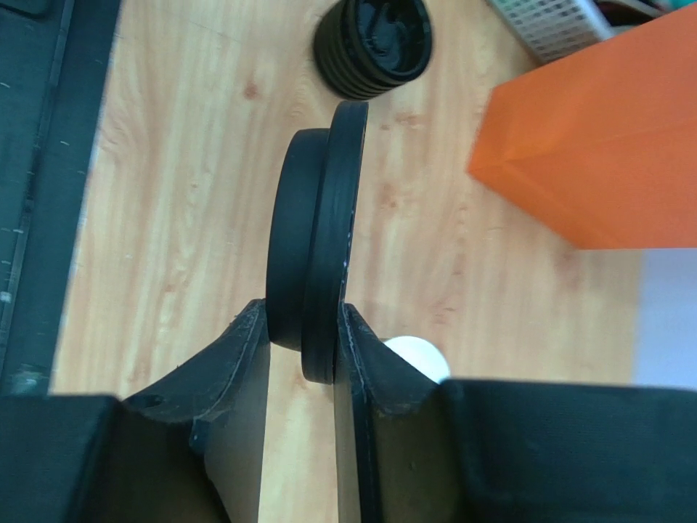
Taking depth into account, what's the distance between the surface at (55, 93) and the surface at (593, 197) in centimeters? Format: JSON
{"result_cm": 49.7}

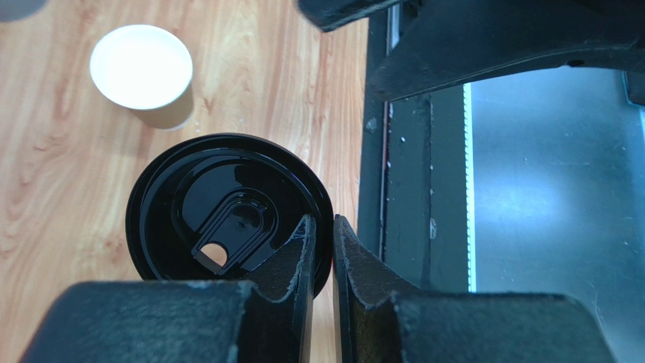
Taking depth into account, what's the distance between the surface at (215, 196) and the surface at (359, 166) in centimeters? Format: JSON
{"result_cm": 29.2}

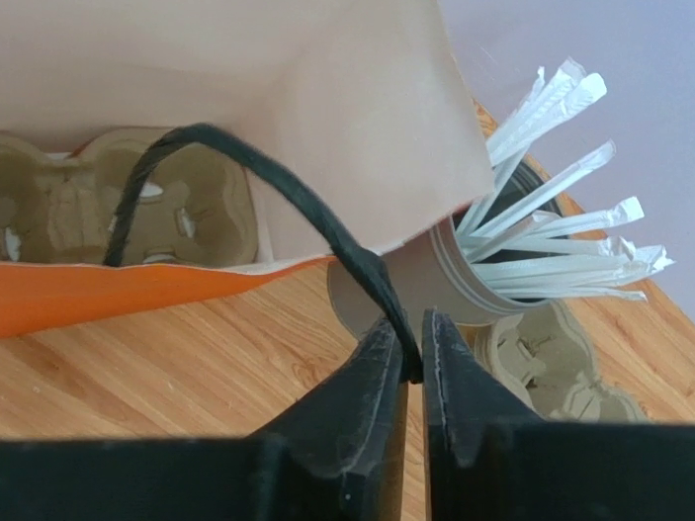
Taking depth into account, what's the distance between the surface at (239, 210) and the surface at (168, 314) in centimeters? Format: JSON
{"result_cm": 8.6}

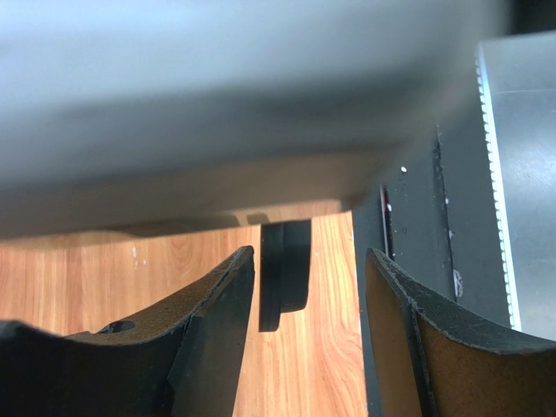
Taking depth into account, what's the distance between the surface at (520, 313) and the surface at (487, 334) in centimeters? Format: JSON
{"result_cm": 37.5}

